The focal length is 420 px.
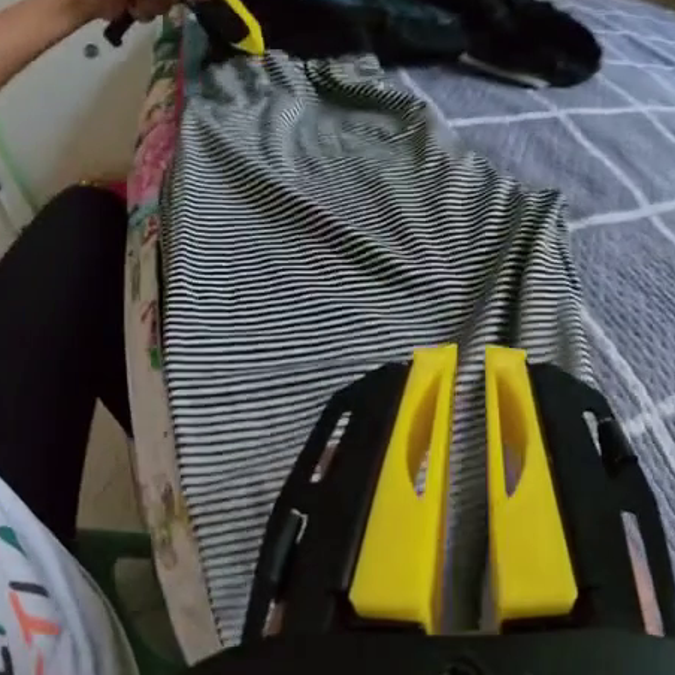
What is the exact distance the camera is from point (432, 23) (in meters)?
0.450

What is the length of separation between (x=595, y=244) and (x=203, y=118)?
358 mm

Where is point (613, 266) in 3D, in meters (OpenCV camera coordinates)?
(0.211, -0.060, 0.276)

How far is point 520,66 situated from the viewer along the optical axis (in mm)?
428

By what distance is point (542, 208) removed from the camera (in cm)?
28.9

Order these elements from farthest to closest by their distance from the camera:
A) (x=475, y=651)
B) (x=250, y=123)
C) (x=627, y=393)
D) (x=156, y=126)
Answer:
1. (x=156, y=126)
2. (x=250, y=123)
3. (x=627, y=393)
4. (x=475, y=651)

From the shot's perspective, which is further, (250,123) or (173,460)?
(250,123)

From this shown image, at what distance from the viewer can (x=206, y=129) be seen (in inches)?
13.70

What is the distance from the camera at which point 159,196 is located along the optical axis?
1.259ft

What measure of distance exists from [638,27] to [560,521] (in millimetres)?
1122

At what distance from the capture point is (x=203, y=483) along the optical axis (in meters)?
0.218

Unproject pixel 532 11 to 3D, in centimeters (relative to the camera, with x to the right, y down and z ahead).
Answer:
(22.7, -46.5, 44.5)

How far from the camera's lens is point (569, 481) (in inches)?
2.64

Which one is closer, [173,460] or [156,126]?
[173,460]

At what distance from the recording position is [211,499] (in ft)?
0.698

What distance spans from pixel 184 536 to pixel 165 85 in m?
0.567

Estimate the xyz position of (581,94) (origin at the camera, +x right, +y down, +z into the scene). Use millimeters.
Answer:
(282, -319, 420)

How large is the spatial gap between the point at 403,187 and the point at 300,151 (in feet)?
0.346

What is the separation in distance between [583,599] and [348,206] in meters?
0.304

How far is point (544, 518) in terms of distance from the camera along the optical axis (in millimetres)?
63

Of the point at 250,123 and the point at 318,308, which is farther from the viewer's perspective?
the point at 250,123

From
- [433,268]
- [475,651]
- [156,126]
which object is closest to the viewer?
[475,651]

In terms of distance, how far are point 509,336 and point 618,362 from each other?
0.272 ft
